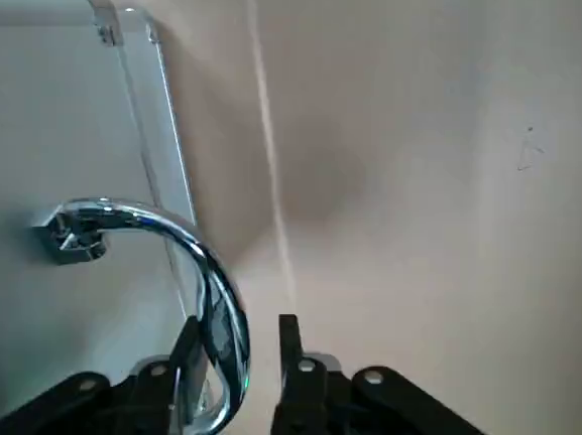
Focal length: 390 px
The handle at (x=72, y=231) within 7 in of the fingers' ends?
yes
